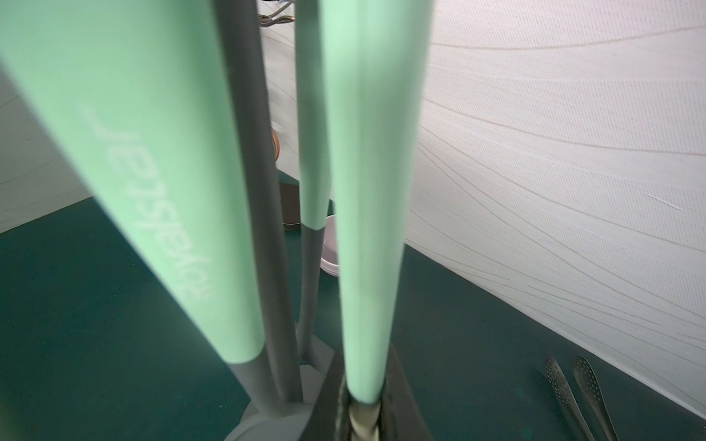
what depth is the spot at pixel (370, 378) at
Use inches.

2.7in.

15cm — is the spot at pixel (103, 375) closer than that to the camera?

no

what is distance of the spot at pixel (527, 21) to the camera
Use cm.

I'd say 29.3cm.

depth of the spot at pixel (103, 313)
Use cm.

The depth is 35.5cm.

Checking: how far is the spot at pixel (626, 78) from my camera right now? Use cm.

About 26.7cm.

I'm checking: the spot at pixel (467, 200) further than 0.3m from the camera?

yes

